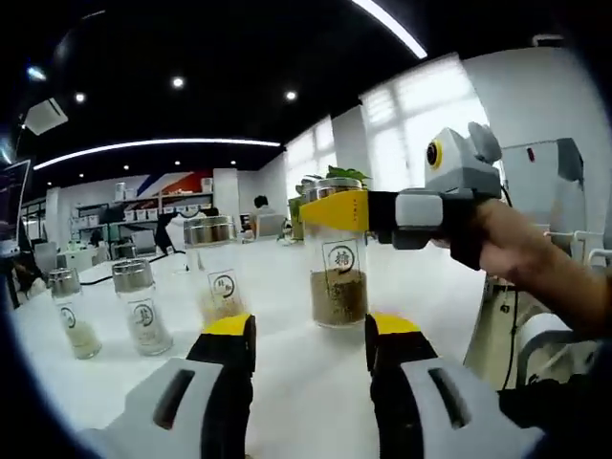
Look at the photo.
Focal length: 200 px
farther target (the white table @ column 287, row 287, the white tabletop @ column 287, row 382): The white table
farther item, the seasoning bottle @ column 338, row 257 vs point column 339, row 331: Point column 339, row 331
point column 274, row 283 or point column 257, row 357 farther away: Point column 274, row 283
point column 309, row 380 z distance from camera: 4.5 inches
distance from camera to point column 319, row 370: 4.9 inches
